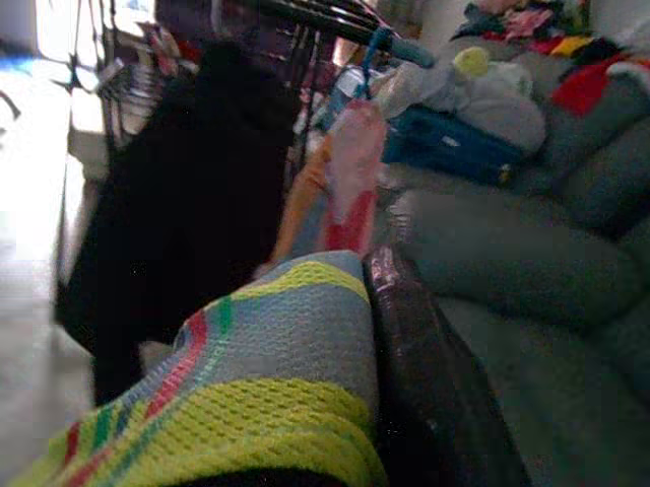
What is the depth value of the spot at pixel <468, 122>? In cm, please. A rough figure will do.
105cm
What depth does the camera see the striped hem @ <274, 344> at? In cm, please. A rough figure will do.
6cm
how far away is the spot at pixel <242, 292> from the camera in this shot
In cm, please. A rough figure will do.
7cm
